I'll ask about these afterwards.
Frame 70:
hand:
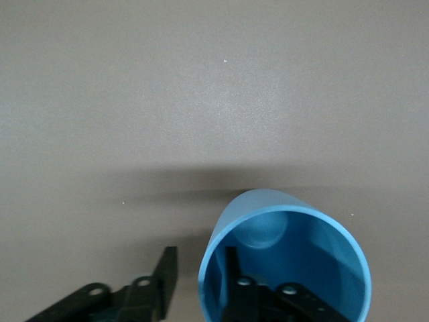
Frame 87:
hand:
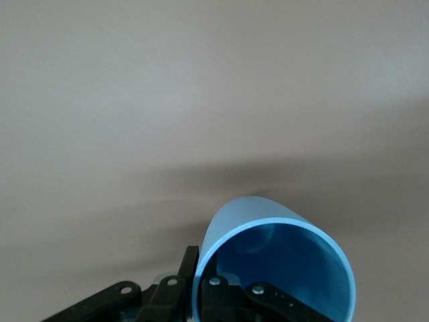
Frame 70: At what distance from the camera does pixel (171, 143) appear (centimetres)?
21.4cm
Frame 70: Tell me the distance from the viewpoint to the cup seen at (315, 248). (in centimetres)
18.4cm
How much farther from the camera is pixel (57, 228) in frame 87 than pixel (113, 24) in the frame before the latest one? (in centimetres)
5.7cm
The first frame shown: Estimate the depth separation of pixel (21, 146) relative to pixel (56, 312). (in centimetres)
12.0cm
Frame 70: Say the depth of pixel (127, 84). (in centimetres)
20.9cm
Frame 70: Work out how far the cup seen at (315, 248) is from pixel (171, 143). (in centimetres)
13.5cm
